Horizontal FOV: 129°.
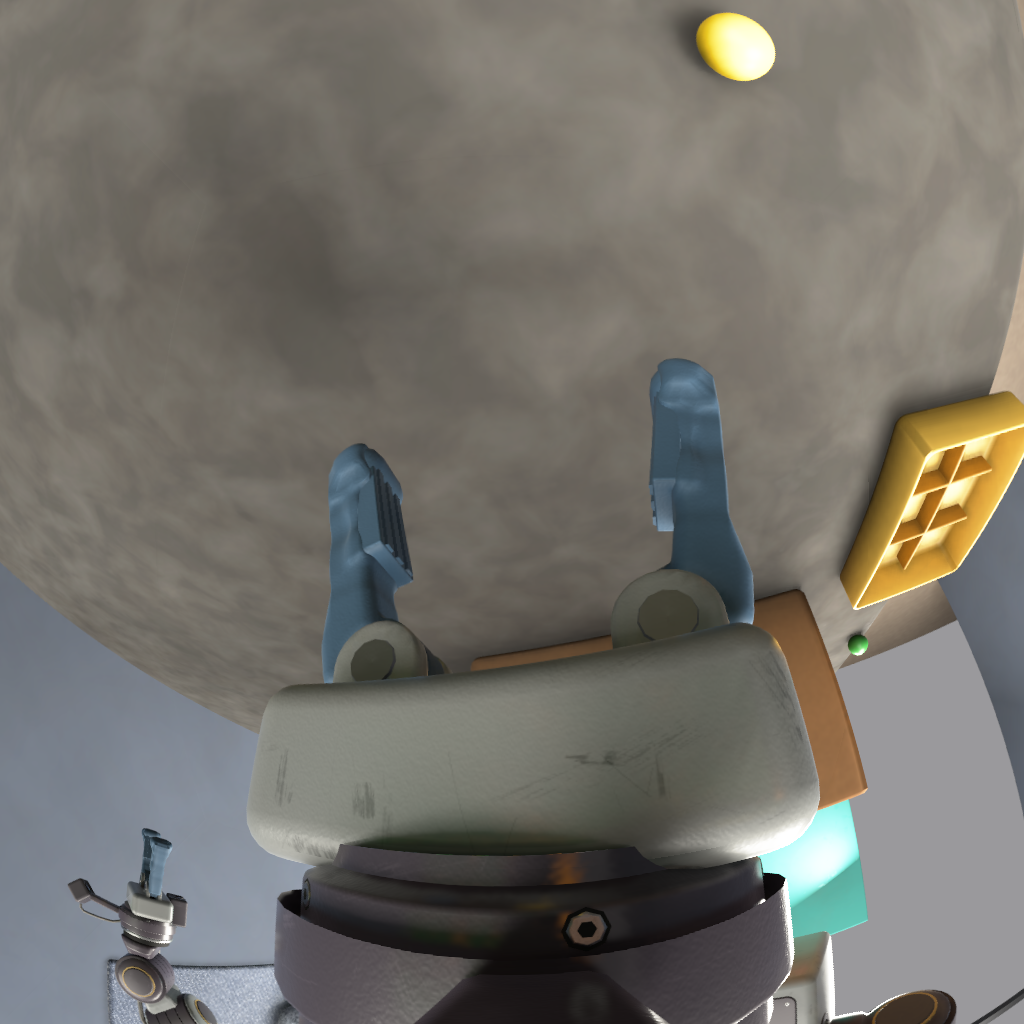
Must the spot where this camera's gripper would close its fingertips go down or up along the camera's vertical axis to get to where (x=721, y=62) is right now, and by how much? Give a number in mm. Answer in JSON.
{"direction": "up", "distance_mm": 117}

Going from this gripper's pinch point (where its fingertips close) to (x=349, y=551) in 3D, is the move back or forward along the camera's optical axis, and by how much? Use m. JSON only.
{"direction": "back", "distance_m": 0.024}

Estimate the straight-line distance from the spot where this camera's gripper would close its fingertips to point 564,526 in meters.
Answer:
0.147

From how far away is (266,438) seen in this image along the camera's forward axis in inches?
8.17

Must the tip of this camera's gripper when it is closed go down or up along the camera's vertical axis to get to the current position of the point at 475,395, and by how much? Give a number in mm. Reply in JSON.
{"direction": "up", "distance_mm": 29}

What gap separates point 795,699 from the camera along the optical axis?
0.129ft

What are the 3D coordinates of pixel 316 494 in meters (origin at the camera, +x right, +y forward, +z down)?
(-0.109, 0.238, -0.010)

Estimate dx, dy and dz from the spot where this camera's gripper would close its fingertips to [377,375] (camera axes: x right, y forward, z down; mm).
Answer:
(-59, 65, -37)

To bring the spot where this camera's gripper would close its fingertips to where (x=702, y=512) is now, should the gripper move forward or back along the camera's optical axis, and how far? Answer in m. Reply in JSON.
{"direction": "back", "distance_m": 0.045}

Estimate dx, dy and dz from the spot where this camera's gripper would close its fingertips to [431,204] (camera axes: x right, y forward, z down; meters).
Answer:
(-0.029, 0.013, -0.087)

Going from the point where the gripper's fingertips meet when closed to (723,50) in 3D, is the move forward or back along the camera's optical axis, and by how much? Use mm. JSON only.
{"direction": "back", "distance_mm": 46}

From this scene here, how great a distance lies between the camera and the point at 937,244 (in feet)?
0.396

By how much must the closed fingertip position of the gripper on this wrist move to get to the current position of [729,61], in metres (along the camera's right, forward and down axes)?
(0.066, -0.043, -0.116)

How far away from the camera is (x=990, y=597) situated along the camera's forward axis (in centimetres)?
134.5

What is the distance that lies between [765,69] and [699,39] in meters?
0.023

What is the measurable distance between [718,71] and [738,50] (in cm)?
1.4

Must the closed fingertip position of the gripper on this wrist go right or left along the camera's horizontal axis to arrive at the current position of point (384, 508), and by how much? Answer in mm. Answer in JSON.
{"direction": "left", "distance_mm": 32}

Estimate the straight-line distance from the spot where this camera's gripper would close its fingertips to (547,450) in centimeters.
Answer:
10.1

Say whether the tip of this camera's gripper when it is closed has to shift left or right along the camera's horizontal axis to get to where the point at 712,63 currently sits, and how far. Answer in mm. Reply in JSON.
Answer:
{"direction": "right", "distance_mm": 63}

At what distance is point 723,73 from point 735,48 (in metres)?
0.013
